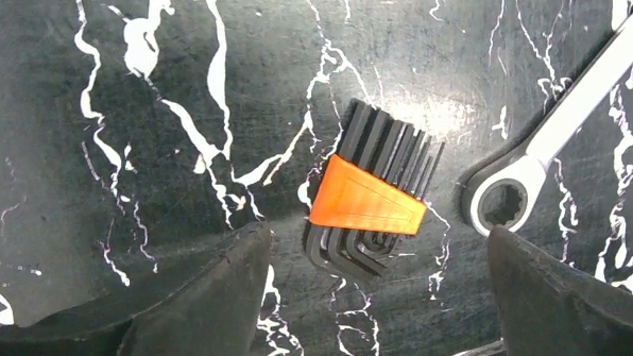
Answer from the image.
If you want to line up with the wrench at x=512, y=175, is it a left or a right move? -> Right
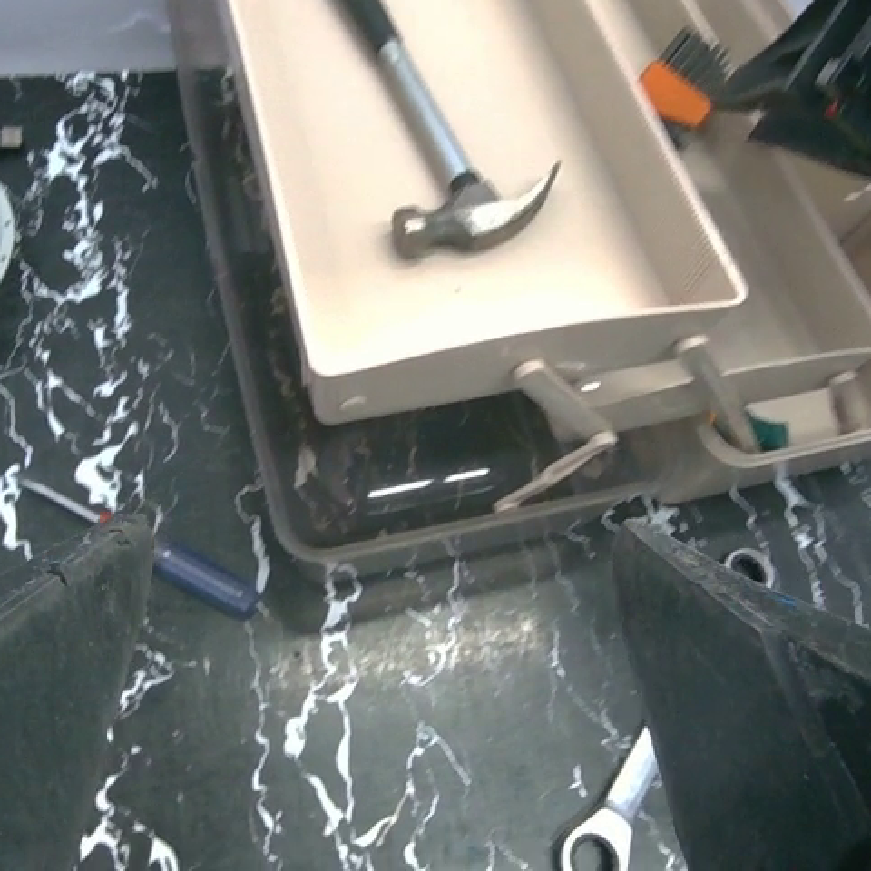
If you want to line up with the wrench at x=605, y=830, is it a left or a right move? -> Right
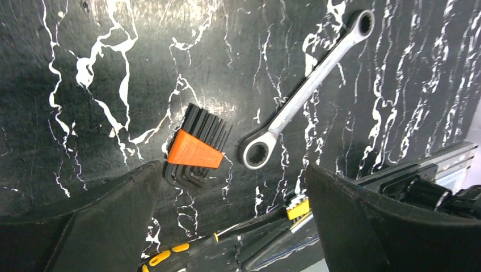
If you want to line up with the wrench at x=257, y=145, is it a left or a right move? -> Right
